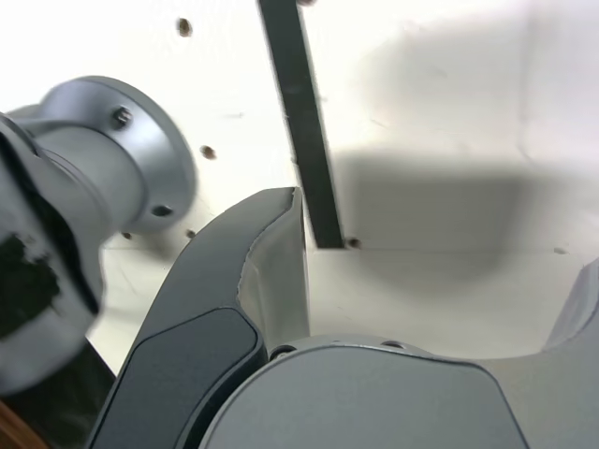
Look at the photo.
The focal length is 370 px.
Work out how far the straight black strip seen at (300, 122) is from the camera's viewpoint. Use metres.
Approximately 0.193 metres.
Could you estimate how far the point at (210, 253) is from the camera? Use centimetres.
Approximately 9.0 centimetres.
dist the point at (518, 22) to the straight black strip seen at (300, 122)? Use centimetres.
Approximately 10.2 centimetres.
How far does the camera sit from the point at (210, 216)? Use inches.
Approximately 9.7 inches.
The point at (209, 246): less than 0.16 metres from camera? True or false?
True.
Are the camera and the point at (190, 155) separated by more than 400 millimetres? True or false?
False.
